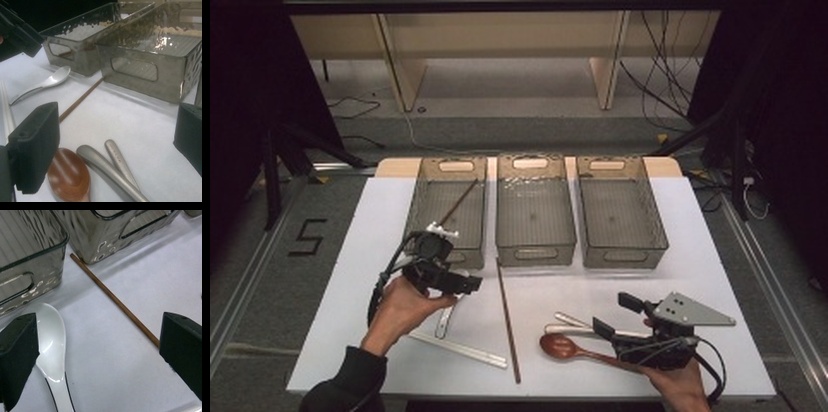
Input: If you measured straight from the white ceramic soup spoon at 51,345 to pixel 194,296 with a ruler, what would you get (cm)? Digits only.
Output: 18.3
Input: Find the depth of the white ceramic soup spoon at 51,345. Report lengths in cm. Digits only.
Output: 17.3
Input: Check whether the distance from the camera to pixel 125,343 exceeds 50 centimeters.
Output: nope
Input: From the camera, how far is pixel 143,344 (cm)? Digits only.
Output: 20.4
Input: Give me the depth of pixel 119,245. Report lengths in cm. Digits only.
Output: 20.8
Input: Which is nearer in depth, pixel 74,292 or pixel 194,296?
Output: pixel 74,292
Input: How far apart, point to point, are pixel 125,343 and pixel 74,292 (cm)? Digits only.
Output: 7.8
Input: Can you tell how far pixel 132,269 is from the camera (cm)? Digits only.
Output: 22.7
